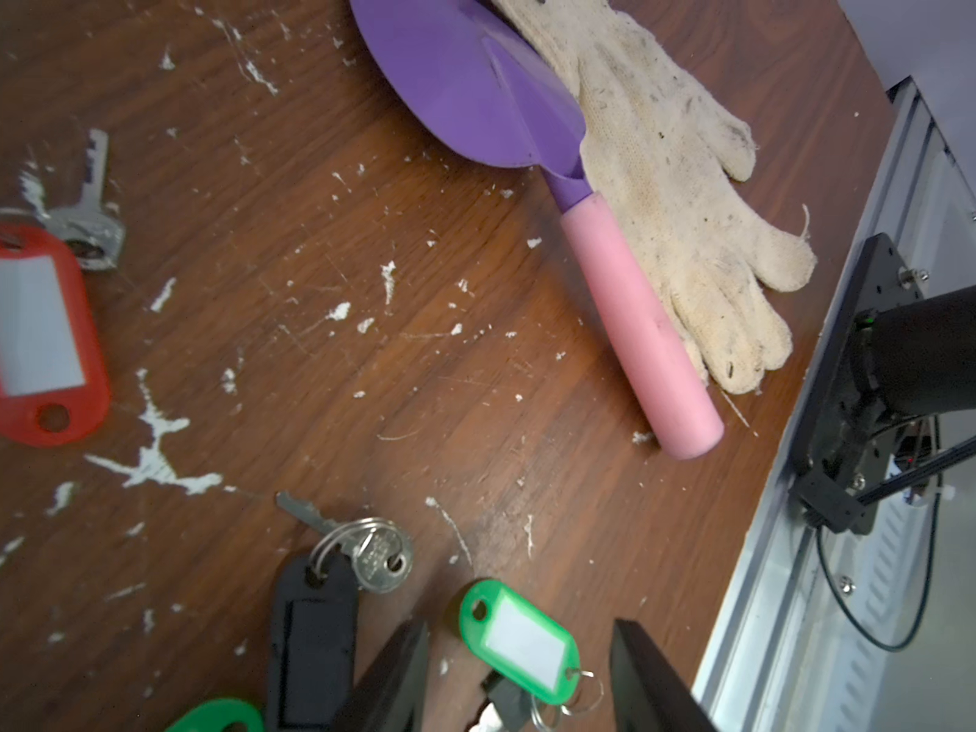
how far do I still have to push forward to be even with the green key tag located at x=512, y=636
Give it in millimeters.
24 mm
